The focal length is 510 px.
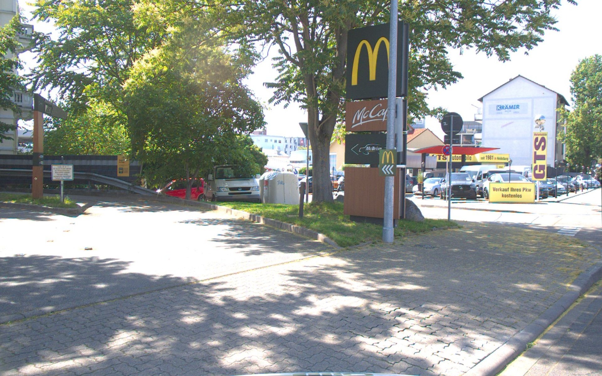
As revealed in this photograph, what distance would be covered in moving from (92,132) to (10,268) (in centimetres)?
2203

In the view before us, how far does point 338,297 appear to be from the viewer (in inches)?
226

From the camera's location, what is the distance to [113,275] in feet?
20.6

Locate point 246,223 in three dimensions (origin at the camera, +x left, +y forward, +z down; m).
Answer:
(1.43, 12.15, 0.89)

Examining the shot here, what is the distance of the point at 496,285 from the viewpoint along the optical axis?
670 centimetres

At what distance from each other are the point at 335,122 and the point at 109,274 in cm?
1045

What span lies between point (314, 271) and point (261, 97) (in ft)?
51.1

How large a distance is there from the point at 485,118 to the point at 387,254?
73436mm

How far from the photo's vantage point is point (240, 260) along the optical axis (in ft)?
24.3

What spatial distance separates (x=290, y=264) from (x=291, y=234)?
9.36 feet

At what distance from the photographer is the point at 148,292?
550 cm

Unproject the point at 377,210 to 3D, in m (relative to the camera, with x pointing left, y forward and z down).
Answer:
(-1.62, 11.52, 0.56)

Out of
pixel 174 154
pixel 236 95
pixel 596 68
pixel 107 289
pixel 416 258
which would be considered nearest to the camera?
pixel 107 289

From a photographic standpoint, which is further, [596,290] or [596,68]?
[596,68]

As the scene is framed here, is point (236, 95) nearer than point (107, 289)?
No

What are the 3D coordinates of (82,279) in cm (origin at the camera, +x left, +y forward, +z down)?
(264, 600, 106)

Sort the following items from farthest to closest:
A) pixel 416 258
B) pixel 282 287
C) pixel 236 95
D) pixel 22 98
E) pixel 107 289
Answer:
pixel 22 98
pixel 236 95
pixel 416 258
pixel 282 287
pixel 107 289

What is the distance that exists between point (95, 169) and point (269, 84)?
40.1 feet

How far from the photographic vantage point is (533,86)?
72902 mm

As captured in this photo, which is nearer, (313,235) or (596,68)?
(313,235)

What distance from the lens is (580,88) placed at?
6899 centimetres

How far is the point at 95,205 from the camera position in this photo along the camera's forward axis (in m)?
16.5

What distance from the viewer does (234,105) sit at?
2253 centimetres
